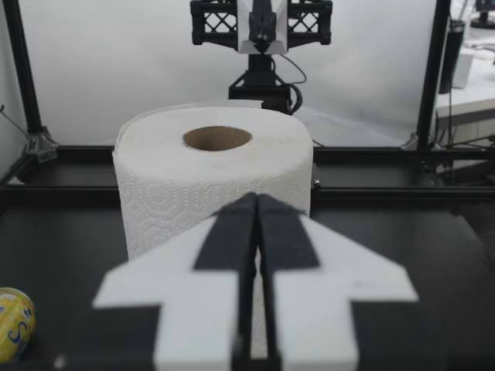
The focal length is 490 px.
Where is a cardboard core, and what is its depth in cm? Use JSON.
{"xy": [210, 138], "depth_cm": 34.3}
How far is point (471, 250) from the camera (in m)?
0.637
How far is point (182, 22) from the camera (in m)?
0.843
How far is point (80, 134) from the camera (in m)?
0.909
